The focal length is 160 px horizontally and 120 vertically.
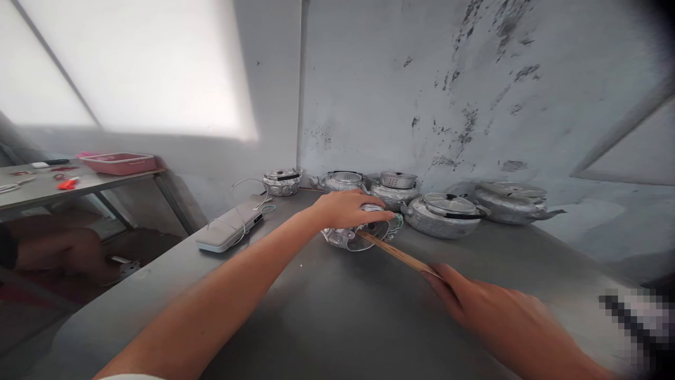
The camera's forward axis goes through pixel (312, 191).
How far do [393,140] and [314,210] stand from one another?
0.463 metres

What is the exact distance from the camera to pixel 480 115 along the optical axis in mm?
448

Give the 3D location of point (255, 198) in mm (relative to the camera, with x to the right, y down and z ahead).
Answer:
(-209, 34, 605)

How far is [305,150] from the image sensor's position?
65.1cm

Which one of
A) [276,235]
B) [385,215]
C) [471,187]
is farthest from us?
[471,187]

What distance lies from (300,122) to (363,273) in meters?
0.606

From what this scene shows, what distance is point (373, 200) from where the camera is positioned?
31.4 centimetres

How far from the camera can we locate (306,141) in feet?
2.051

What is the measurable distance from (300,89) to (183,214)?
137.2cm

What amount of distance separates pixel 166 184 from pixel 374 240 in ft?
4.343

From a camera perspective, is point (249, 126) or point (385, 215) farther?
point (249, 126)

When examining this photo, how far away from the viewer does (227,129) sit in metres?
0.691

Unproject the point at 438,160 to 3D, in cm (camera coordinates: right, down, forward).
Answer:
(41.6, -13.3, 54.0)

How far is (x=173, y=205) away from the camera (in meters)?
1.137

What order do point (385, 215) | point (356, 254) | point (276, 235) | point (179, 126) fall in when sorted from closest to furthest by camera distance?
point (276, 235)
point (385, 215)
point (356, 254)
point (179, 126)

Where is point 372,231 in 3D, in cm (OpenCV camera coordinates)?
(14.3, 12.6, 38.7)

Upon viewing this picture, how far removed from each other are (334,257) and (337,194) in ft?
0.594

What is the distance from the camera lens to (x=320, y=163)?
66.9 centimetres

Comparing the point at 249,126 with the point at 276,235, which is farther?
the point at 249,126

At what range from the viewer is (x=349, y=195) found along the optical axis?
288 mm

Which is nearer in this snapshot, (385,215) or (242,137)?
(385,215)

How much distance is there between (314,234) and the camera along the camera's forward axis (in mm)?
238

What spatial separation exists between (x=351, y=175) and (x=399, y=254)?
0.415 metres
